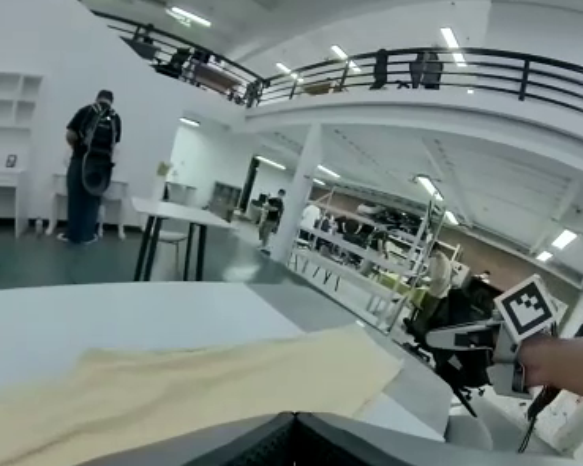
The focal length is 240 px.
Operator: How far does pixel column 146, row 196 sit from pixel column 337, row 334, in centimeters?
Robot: 370.1
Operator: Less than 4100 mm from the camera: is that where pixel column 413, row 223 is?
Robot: Yes
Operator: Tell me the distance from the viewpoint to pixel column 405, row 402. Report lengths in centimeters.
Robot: 39.4
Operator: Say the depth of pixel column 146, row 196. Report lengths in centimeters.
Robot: 336.4
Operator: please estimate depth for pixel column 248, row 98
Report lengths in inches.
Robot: 224.4
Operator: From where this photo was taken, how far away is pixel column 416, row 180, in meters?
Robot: 4.374
